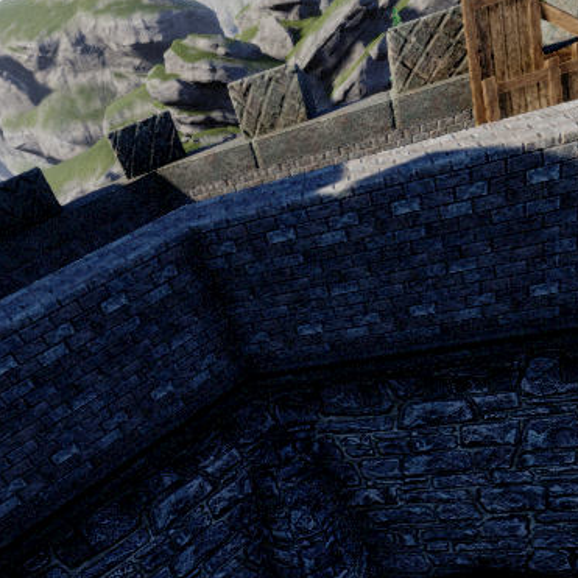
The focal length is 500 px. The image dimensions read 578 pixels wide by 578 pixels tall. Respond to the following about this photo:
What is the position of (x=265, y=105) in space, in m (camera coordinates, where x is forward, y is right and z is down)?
(10.05, -0.49, -3.48)

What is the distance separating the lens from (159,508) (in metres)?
7.94

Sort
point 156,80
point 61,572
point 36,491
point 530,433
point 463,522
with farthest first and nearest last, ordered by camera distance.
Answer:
point 156,80
point 463,522
point 530,433
point 61,572
point 36,491

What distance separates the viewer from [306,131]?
990 centimetres

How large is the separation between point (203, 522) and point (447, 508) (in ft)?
15.8

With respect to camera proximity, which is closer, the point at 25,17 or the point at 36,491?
the point at 36,491

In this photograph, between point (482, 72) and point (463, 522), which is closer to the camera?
point (482, 72)

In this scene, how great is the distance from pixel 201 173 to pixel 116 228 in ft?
6.89

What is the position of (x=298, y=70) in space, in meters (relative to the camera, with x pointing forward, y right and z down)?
(9.78, 0.14, -3.98)

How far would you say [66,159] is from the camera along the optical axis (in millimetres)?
78426

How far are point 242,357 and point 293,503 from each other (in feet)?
11.2

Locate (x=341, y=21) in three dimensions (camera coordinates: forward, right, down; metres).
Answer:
(60.42, 5.72, -29.80)

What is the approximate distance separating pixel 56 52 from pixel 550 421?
90.4 metres

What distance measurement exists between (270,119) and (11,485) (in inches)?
308

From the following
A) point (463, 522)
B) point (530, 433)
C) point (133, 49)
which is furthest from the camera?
point (133, 49)

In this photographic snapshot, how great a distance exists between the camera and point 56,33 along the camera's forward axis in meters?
78.5

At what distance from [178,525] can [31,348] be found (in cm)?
439

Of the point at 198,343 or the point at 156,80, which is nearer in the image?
the point at 198,343

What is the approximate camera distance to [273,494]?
9079 millimetres

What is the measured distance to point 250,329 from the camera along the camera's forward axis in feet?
24.3

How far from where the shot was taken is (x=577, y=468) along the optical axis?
870cm

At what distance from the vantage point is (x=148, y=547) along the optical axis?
7980 millimetres

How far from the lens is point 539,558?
33.0 ft
